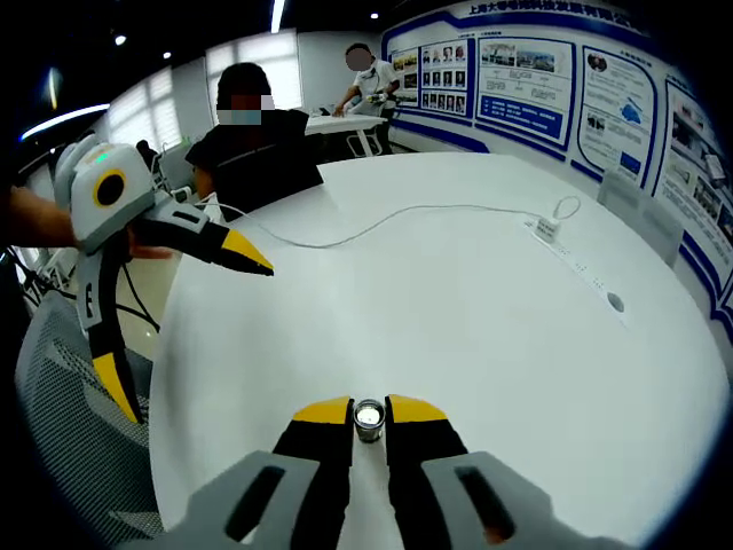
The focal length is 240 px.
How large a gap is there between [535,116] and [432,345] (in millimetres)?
2415

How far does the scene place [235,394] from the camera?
16.7cm

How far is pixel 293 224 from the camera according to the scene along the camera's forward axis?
0.367 metres

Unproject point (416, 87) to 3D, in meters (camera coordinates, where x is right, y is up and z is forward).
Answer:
(0.686, 2.949, 2.695)

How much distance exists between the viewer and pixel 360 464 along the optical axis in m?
0.132

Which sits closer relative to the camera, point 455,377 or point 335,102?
point 455,377

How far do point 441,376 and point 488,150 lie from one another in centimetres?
280.6

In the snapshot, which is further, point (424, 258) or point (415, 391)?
point (424, 258)

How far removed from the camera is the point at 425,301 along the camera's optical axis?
0.240 m

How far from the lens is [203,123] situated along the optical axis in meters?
2.668

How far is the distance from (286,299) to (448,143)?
332.2cm

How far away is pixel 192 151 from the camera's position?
540mm

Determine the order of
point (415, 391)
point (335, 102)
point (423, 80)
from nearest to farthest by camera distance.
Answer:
point (415, 391) < point (423, 80) < point (335, 102)

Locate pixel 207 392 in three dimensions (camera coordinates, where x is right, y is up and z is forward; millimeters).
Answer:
(-147, -98, 165)

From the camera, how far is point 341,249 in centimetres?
30.9

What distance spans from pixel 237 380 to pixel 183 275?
0.220m

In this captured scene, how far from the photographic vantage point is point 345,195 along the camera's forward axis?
439mm
